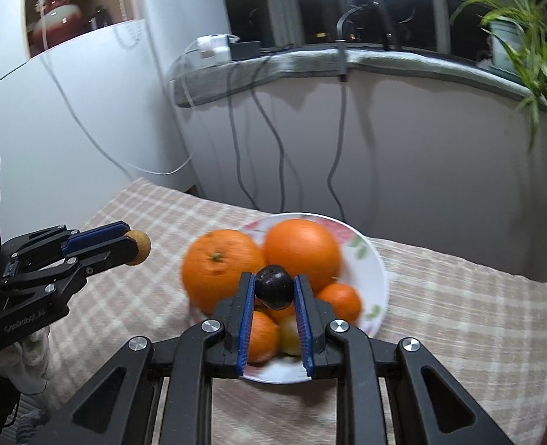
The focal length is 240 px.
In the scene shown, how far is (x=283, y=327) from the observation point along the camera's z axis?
0.547 ft

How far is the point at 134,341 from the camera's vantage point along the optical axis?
65 millimetres

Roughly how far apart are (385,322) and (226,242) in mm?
158

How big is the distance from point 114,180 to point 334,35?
110.5 centimetres

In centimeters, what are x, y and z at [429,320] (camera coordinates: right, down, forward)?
(14.6, 9.2, 17.6)

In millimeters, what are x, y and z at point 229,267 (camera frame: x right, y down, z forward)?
(-33, 33, 172)

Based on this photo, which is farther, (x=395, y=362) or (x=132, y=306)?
(x=132, y=306)

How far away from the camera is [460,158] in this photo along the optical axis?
11.22 inches

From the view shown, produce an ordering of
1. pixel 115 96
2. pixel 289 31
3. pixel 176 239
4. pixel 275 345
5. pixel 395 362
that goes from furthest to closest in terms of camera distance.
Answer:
pixel 289 31 > pixel 115 96 > pixel 176 239 > pixel 275 345 > pixel 395 362

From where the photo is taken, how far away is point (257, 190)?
586 millimetres

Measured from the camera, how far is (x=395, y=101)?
29.4cm

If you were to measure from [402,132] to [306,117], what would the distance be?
0.170 m

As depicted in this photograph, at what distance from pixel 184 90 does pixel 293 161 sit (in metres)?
0.304

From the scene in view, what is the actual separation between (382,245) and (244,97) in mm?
371

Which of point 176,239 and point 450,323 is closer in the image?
point 450,323

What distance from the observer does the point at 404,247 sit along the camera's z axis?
0.806ft

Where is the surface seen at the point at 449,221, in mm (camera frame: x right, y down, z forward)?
(331, -2, 362)

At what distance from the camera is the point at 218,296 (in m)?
0.169

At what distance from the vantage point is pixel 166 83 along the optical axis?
49.2 cm

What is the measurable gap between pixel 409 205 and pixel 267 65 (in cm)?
36.0

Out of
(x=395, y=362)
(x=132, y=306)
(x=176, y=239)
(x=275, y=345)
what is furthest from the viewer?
(x=176, y=239)

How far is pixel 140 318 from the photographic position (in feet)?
0.750

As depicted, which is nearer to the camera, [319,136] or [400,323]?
[400,323]
